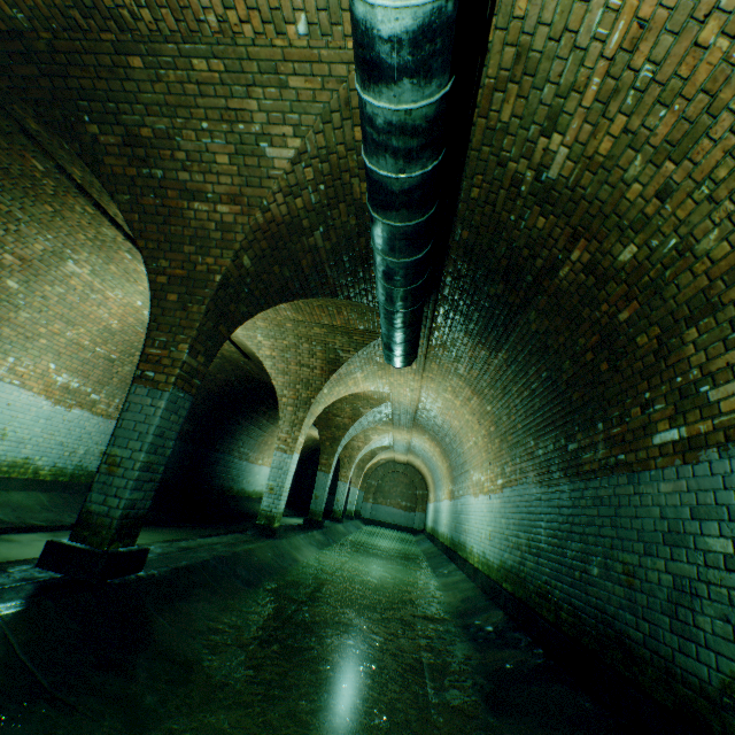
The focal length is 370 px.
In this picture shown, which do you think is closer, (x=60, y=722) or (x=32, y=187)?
(x=60, y=722)

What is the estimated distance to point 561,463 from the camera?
15.3 feet

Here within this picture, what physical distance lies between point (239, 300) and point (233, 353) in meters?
6.12

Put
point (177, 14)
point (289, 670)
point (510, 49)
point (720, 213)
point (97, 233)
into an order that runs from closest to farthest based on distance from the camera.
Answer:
1. point (720, 213)
2. point (510, 49)
3. point (177, 14)
4. point (289, 670)
5. point (97, 233)

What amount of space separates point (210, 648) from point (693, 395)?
14.4ft

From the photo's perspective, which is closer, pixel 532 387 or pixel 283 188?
pixel 283 188

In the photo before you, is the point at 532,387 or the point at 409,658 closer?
the point at 409,658

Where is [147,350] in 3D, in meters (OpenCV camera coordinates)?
(-2.46, -0.19, 4.11)

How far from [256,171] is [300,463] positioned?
25.0 meters

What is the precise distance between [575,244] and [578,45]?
60.9 inches

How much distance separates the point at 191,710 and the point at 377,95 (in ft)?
13.5

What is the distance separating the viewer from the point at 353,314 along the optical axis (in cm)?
700

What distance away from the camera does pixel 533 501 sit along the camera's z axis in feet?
18.0

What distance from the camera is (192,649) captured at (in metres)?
3.15

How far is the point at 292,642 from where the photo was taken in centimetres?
409

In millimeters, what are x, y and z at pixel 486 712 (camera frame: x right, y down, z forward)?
(999, 2900, 3088)

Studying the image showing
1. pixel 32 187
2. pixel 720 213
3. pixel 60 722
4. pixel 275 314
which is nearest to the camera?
pixel 60 722

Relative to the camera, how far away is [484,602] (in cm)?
624

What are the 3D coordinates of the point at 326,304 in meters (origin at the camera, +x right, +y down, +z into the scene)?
(-0.76, -1.17, 6.87)

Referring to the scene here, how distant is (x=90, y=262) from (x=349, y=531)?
14286 mm

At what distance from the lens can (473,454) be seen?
1006 centimetres

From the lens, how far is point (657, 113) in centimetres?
237

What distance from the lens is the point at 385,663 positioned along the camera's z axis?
160 inches
